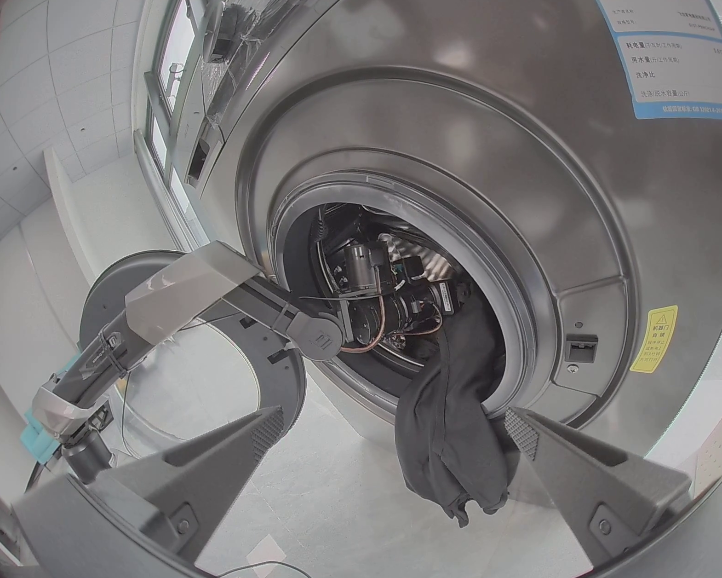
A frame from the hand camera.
Now find how far the surface at column 443, row 154 is from the surface at column 593, row 173. Give it in cm. Just the number. -> 7.6
As seen in the photo, which lies farther from the camera: the surface at column 521, row 401 or the surface at column 520, row 193? -> surface at column 521, row 401
Which one's further back, the surface at column 350, row 197 or the surface at column 409, row 354? -> surface at column 409, row 354
Tell me by how much the surface at column 443, row 154 is farther from the camera than the surface at column 593, row 173. Give it in cm. Just the number. -> 4.7
Could you estimate how far the surface at column 440, row 80 is from the camera? Give it in cm. Just the number. -> 8.7
